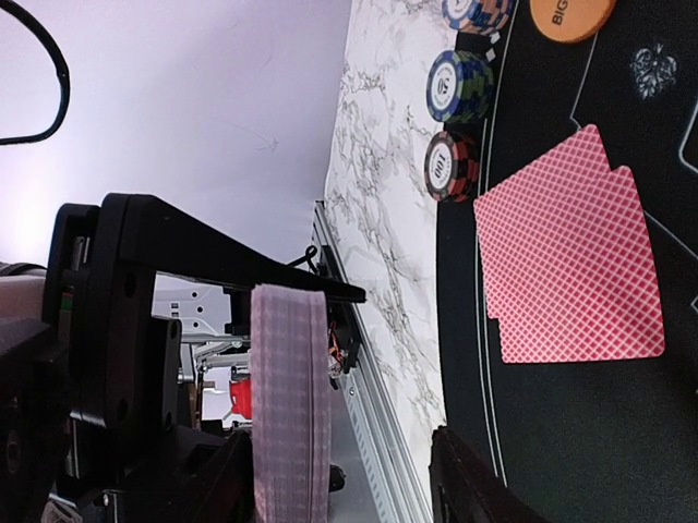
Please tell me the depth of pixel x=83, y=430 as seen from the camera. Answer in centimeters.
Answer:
I'd estimate 9.0 centimeters.
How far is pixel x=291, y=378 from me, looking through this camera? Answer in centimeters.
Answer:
7.3 centimeters, roughly.
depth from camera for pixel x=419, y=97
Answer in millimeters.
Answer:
Looks like 256 millimeters.
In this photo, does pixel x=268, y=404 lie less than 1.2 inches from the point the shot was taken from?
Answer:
No.
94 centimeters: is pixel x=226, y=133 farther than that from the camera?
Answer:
No.
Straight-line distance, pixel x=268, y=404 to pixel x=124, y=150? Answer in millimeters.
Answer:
It's about 609 millimeters.
